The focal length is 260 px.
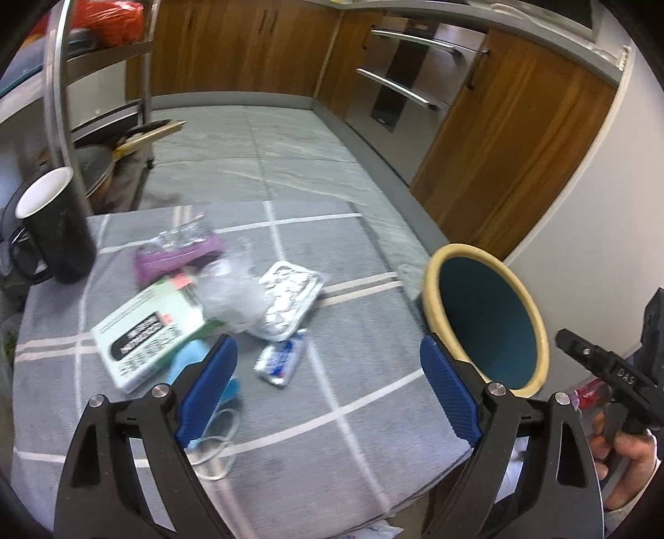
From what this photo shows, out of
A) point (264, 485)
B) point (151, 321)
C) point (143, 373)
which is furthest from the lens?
point (151, 321)

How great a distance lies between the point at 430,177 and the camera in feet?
2.349

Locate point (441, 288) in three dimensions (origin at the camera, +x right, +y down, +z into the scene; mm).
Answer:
(195, 27, 411)

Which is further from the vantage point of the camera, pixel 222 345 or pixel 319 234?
pixel 319 234

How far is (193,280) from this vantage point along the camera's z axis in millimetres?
241

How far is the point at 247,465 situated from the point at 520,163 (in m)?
0.715

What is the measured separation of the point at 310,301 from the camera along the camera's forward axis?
262mm

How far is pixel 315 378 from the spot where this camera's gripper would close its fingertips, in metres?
0.121

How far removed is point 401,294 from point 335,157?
0.924 m

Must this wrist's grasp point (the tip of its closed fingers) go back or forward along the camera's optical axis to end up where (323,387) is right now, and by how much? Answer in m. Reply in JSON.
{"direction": "forward", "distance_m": 0.096}

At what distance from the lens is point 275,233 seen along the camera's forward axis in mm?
334

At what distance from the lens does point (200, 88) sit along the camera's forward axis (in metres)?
1.105

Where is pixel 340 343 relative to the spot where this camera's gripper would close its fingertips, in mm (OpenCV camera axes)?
(13, 39, 130)

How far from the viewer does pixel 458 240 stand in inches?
25.70

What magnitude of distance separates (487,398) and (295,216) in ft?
1.117

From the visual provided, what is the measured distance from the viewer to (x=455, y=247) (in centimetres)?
36.9

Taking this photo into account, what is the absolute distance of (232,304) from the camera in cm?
20.6

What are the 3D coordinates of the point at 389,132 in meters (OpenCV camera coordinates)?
(0.234, -0.542, 0.861)

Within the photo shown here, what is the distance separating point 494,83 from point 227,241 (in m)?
0.724

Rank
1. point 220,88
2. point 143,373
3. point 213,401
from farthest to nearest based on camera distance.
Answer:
point 220,88, point 143,373, point 213,401

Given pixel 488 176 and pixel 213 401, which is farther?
pixel 488 176

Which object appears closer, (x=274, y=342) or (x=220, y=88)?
(x=274, y=342)

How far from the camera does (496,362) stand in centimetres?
37.8

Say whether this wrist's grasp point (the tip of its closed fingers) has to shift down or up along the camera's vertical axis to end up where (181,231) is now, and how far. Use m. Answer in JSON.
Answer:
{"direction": "up", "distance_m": 0.080}

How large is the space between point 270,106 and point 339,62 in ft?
1.770

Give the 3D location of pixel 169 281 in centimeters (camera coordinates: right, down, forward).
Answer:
(-16.7, 0.9, 23.1)

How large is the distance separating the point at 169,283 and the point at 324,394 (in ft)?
0.630
